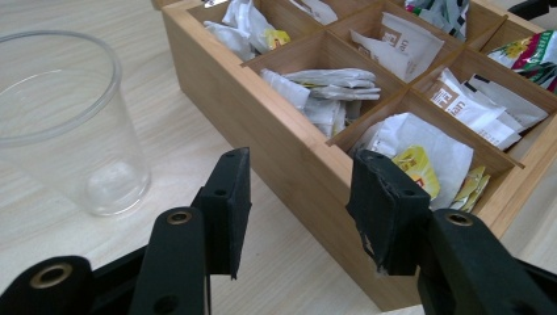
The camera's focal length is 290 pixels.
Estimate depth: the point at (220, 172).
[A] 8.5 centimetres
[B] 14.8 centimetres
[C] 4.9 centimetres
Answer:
A
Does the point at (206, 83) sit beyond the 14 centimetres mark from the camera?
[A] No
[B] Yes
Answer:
B
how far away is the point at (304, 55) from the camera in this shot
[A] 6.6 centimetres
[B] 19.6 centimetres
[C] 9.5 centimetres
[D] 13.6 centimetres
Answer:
B
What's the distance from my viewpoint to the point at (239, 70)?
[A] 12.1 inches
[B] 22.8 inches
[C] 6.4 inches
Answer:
C
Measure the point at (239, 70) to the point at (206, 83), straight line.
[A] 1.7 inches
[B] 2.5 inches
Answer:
A
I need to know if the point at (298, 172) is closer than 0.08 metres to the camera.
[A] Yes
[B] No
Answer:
B
